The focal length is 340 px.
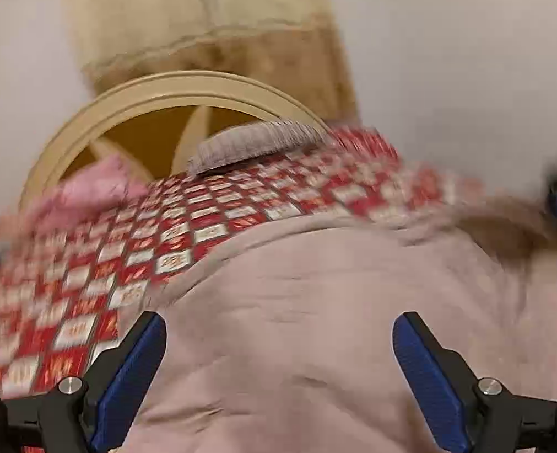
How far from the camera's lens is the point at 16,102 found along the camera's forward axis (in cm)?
106.9

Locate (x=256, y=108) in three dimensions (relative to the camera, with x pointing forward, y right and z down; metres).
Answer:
(1.331, -0.090, -0.481)

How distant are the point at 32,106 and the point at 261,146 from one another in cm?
102.6

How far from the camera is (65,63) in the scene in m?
1.093

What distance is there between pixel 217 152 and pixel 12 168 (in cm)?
96.6

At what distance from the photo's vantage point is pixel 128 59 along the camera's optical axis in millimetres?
1169

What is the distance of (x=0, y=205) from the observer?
1193mm

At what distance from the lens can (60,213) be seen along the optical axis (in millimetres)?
1069

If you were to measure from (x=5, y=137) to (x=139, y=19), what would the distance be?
782 millimetres

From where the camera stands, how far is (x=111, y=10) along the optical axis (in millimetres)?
1064

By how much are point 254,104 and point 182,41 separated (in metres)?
0.410

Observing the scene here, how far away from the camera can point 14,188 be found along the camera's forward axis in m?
1.193

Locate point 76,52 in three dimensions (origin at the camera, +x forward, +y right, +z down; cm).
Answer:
(108.9, -83.5, -71.6)

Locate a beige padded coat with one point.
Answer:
[330, 367]

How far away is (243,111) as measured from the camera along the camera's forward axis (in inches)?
52.10
